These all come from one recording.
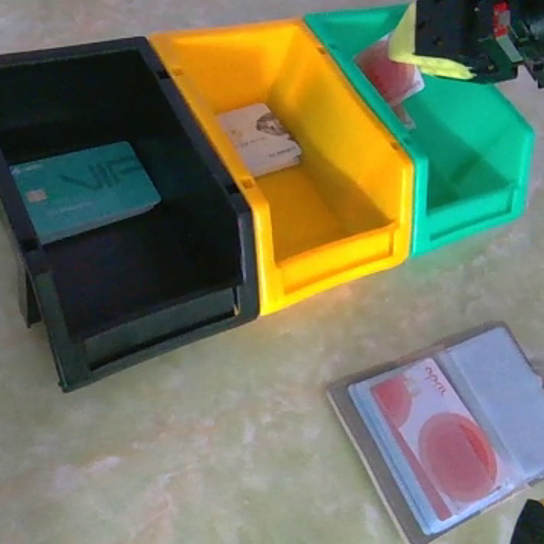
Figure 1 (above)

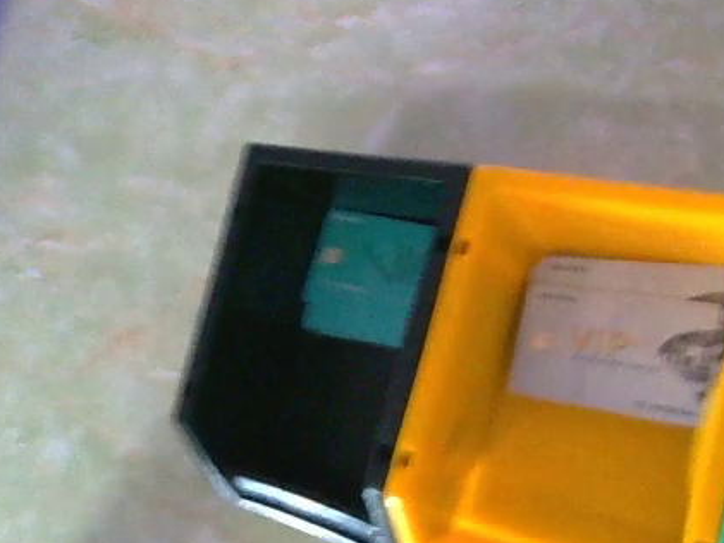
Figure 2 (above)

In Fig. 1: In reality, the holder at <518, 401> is 9.8 centimetres wide.
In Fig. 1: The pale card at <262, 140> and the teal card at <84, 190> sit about 14.0 centimetres from each other.
